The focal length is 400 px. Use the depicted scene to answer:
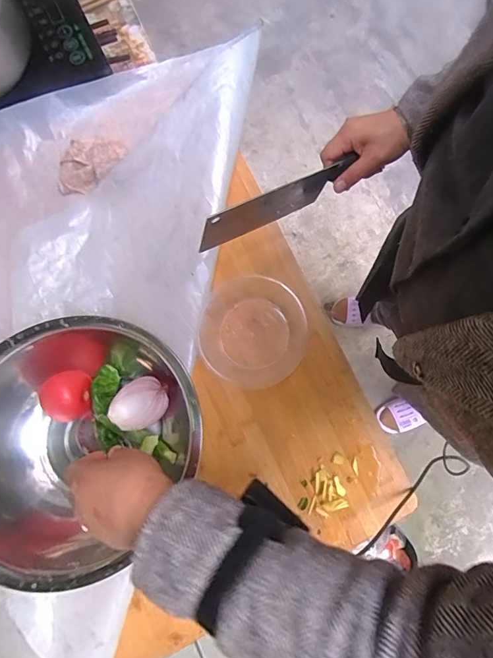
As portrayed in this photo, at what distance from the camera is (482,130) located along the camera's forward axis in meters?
0.200

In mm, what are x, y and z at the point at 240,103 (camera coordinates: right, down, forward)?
(-7, -335, 562)

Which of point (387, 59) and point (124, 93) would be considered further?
point (387, 59)

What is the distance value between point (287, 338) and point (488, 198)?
0.415 m

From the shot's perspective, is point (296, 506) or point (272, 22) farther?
point (272, 22)

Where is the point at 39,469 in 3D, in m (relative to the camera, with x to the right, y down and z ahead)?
(-0.222, 0.150, 0.514)

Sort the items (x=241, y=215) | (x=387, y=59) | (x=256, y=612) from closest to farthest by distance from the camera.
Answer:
1. (x=256, y=612)
2. (x=241, y=215)
3. (x=387, y=59)

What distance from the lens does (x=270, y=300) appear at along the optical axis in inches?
22.57

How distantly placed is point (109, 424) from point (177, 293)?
18.8 centimetres

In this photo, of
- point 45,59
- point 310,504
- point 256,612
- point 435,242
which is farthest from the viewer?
point 45,59

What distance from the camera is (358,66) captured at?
60.57 inches

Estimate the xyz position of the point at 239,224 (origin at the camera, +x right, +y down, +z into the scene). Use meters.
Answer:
(-0.004, -0.120, 0.442)

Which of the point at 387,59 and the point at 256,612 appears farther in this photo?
the point at 387,59

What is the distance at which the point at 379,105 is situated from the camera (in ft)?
4.959

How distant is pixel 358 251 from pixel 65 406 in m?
1.155

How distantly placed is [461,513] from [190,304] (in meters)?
1.244

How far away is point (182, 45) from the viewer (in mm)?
1706

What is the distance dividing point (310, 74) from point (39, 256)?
1.472 metres

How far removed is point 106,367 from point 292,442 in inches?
10.67

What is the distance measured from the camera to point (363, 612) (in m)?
0.259

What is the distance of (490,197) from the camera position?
0.596ft

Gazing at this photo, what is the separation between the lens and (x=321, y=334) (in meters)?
0.583

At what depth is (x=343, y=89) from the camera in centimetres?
153.4
